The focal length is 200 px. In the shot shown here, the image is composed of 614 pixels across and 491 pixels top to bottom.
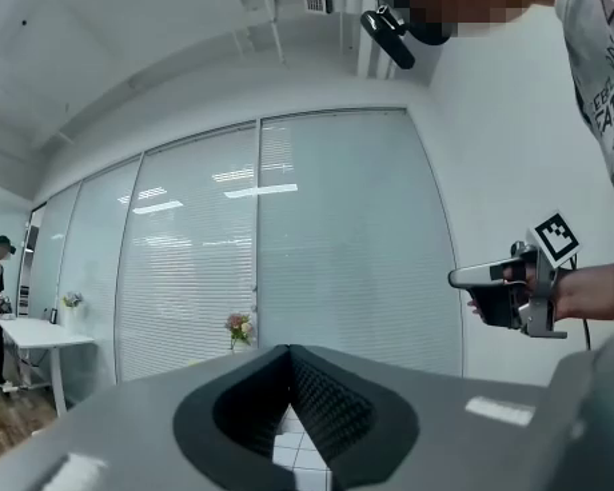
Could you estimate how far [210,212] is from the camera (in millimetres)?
1192

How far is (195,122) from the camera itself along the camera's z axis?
143.9 centimetres

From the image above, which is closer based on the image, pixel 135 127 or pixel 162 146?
pixel 162 146

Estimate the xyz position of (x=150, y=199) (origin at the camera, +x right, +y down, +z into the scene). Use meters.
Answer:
(-1.199, -0.363, 1.279)

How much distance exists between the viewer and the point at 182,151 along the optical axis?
137.6cm

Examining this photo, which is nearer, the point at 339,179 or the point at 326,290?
the point at 326,290

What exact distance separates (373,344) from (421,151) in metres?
1.263

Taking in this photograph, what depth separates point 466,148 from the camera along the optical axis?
3.708 ft

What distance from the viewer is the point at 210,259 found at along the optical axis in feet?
3.633

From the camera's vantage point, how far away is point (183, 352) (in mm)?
970

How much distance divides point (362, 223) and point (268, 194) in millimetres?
578

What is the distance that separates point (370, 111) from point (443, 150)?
0.604 metres

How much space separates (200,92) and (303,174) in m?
1.519

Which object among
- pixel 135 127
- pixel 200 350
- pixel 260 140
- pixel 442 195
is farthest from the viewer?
pixel 135 127

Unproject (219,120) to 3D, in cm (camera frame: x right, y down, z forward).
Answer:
(-70.1, -103.1, 141.3)

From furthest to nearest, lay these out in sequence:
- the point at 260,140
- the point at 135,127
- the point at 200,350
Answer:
1. the point at 135,127
2. the point at 260,140
3. the point at 200,350

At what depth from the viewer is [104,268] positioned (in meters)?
1.161

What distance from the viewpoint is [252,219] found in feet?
3.768

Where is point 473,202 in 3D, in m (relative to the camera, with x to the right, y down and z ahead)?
(1.079, -0.283, 1.104)

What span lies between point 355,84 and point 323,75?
30.5 cm

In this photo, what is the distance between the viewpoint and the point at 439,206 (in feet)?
3.662

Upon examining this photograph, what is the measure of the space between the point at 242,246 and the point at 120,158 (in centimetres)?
172.7

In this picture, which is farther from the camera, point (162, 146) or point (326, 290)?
point (162, 146)
